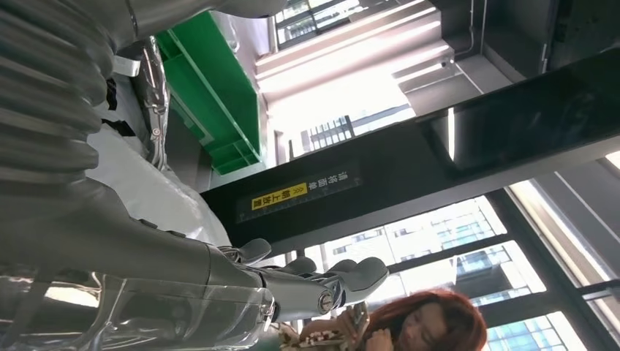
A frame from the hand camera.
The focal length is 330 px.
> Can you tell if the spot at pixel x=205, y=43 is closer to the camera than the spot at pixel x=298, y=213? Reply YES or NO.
NO
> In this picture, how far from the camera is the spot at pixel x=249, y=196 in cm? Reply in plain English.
It's 53.8 centimeters away.
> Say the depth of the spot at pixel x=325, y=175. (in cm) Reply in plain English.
Looks like 51.0 centimeters.
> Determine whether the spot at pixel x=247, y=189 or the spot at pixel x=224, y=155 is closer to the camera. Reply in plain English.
That would be the spot at pixel x=247, y=189.
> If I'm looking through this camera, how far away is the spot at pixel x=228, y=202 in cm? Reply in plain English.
It's about 54.1 centimeters away.
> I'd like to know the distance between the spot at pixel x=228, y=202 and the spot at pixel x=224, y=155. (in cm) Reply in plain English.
Close to 21.8 centimeters.
